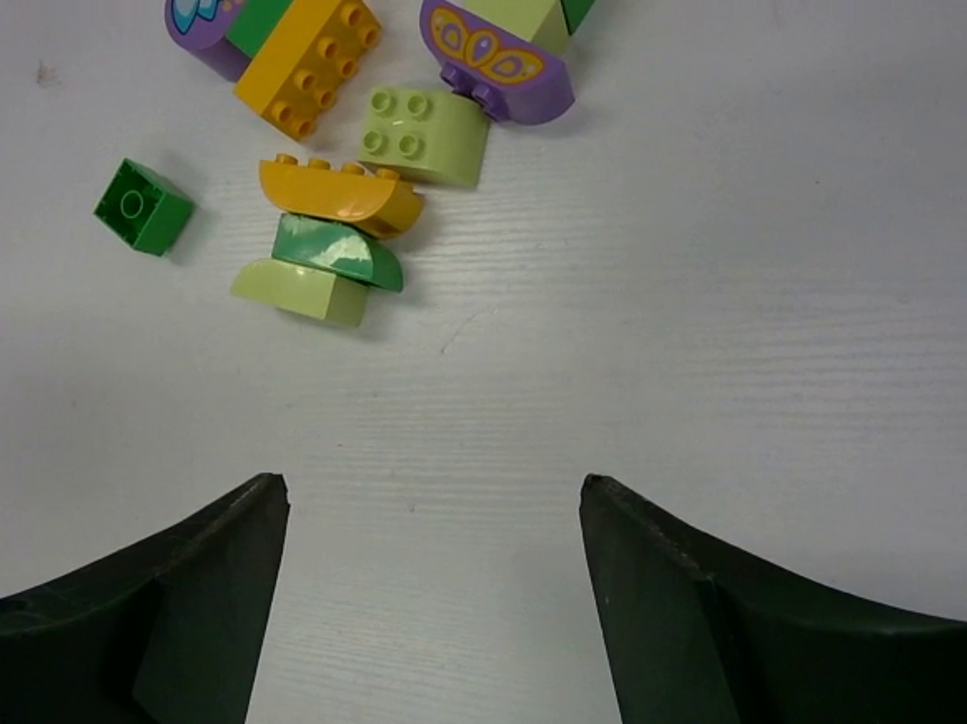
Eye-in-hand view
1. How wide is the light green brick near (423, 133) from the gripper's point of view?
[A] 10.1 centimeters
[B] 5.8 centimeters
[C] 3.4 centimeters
C
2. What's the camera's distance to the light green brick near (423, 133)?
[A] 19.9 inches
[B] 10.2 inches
B
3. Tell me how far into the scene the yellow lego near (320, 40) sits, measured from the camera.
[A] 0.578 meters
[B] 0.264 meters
B
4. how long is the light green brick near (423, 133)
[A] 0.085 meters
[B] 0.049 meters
B
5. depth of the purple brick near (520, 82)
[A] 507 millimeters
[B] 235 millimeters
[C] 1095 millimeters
B
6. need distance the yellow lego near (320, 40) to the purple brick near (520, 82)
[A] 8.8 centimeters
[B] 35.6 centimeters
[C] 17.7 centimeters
A
